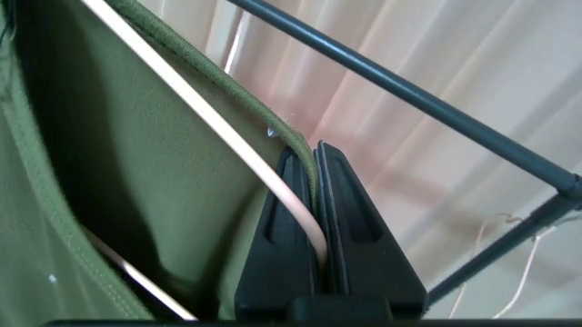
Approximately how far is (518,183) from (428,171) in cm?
15.9

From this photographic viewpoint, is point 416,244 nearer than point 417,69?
No

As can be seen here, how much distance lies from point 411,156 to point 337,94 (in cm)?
19.3

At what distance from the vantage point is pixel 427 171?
592 millimetres

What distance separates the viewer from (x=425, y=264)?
2.356 feet

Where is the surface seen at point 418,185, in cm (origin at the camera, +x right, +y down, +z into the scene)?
(27.0, 4.2, 61.8)

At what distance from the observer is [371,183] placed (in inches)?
25.91

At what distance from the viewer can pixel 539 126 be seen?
0.479 metres

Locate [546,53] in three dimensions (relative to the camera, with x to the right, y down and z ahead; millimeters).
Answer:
(380, -167, 431)

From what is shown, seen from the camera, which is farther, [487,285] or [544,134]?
[487,285]

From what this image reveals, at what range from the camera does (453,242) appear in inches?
25.98

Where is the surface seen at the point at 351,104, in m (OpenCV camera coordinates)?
(0.123, -0.121, 0.591)

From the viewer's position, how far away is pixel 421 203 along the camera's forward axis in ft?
2.088

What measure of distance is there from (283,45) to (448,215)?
49.3 cm

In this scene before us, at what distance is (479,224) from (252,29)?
24.18 inches

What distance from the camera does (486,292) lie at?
0.697 m

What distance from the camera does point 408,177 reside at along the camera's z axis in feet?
2.023

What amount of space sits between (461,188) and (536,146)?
0.141m

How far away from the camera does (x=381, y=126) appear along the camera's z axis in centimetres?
58.5

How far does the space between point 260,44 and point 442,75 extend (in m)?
0.339
